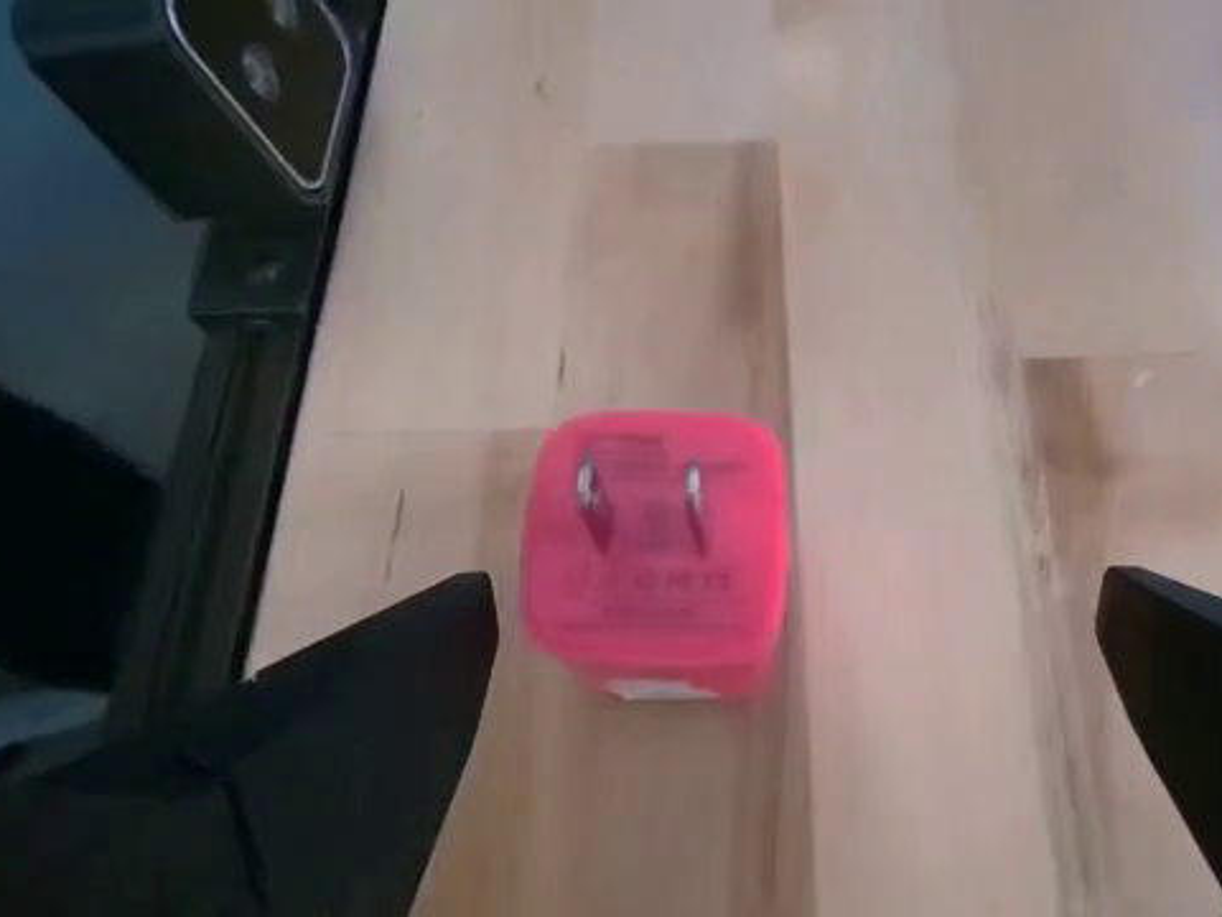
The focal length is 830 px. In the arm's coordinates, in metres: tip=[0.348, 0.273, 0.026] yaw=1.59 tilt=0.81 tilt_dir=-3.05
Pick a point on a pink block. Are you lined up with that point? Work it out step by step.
Pink block: at (658, 554)
Where the gripper would land, going straight down: (815, 651)
Error right in the image ≈ -0.020 m
Error up in the image ≈ 0.003 m
Image right, in the arm's axes = (cos(yaw), sin(yaw)) = (cos(1.59), sin(1.59)) = (-0.019, 1.000)
Image up, in the arm's axes = (-sin(yaw), cos(yaw)) = (-1.000, -0.019)
Move = error right × image right + error up × image up = -0.020 × (-0.019, 1.000) + 0.003 × (-1.000, -0.019) = (-0.003, -0.020) m
Target = tip + move = (0.348, 0.273) + (-0.003, -0.020) = (0.345, 0.253) m
Distance to move = √((-0.003)² + (-0.020)²) = 0.02022 m
Lined up (within 0.02 m)? 0.02022 ≥ 0.02, so no
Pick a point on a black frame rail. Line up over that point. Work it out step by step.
Black frame rail: at (227, 510)
Where the gripper would land, going straight down: (815, 651)
Error right in the image ≈ -0.107 m
Error up in the image ≈ 0.026 m
Image right, in the arm's axes = (cos(yaw), sin(yaw)) = (cos(1.59), sin(1.59)) = (-0.019, 1.000)
Image up, in the arm's axes = (-sin(yaw), cos(yaw)) = (-1.000, -0.019)
Move = error right × image right + error up × image up = -0.107 × (-0.019, 1.000) + 0.026 × (-1.000, -0.019) = (-0.024, -0.107) m
Target = tip + move = (0.348, 0.273) + (-0.024, -0.107) = (0.324, 0.166) m
Distance to move = √((-0.024)² + (-0.107)²) = 0.110 m
Lined up to begin with (within 0.02 m)? 0.110 ≥ 0.02, so no
